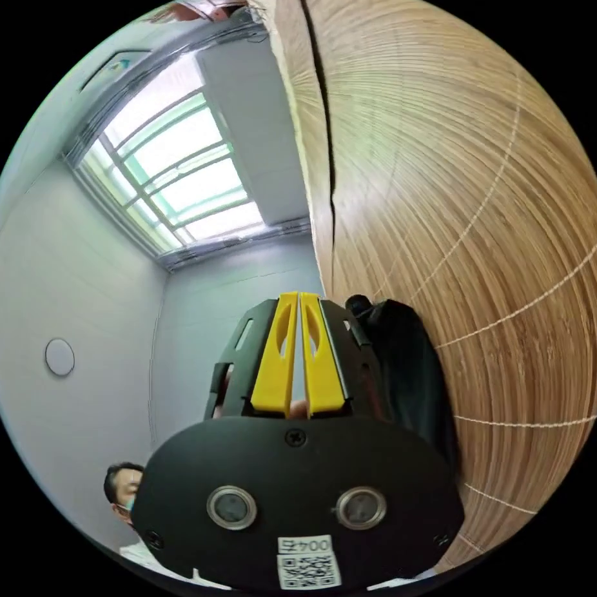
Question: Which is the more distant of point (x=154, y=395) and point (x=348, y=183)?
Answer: point (x=154, y=395)

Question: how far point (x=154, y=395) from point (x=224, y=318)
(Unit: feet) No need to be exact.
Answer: 6 feet

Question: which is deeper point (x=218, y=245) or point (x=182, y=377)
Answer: point (x=218, y=245)

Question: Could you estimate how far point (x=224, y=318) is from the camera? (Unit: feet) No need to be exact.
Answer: 7 feet

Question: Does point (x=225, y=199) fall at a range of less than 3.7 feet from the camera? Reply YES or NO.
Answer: NO

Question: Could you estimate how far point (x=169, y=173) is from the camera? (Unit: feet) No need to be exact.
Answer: 5 feet

